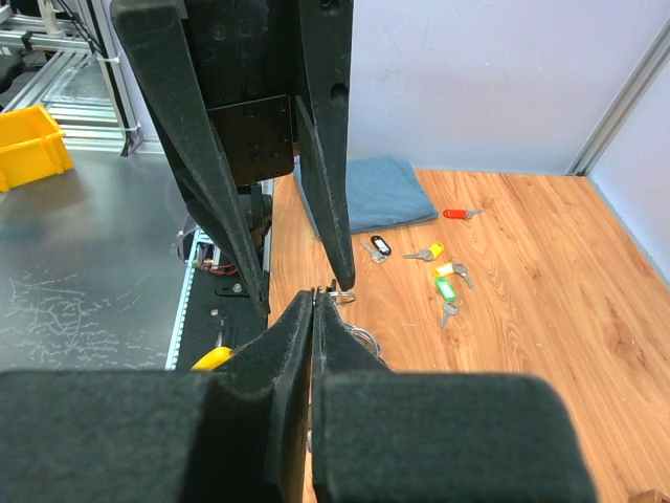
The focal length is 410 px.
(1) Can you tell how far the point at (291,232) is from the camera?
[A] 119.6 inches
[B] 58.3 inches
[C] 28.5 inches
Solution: [C]
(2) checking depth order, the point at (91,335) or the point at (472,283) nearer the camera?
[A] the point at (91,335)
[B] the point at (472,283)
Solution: [A]
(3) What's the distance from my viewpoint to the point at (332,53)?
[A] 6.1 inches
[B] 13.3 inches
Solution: [A]
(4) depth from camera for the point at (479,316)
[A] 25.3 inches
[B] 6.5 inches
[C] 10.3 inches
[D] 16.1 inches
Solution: [A]
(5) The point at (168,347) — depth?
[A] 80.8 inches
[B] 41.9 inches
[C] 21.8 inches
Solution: [C]
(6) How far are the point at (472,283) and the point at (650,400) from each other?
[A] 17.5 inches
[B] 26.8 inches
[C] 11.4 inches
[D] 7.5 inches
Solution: [C]
